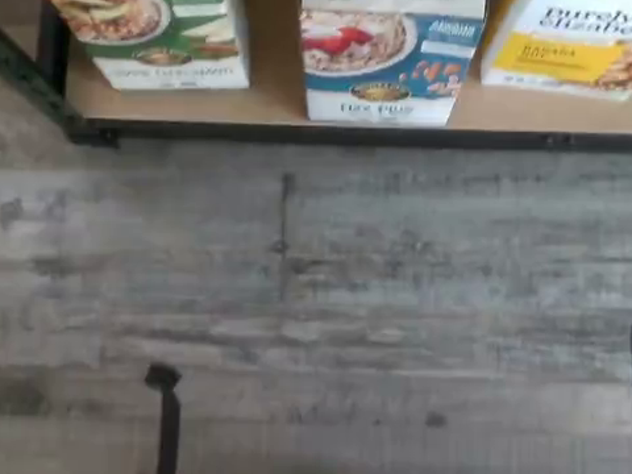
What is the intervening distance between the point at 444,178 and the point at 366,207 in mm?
83

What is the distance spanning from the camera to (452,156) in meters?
0.80

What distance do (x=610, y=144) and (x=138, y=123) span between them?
445mm

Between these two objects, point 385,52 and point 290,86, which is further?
point 290,86

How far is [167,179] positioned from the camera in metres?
0.81

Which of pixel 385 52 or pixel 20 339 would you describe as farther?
pixel 20 339

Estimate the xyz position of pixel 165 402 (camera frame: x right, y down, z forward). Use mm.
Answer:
(-149, 163, 779)

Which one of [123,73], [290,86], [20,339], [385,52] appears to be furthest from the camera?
[20,339]

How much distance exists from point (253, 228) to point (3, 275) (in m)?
0.26

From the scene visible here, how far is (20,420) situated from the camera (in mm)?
782

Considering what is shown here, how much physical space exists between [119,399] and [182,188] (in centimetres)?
22.0

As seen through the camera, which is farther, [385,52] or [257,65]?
[257,65]

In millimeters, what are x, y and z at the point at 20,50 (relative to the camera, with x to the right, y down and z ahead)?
(-225, -141, 609)

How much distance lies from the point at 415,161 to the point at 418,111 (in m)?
0.12

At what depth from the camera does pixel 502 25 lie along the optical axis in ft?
2.09

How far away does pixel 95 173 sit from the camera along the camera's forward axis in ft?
2.67

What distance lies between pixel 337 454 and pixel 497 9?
1.407 feet

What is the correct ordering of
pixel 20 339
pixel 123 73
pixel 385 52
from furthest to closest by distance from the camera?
pixel 20 339, pixel 123 73, pixel 385 52

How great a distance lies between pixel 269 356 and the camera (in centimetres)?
78.0

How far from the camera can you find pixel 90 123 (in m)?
0.75

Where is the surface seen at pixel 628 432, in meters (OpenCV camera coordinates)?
(0.296, 0.185, 0.756)

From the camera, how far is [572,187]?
0.79 metres

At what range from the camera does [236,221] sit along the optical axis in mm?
801
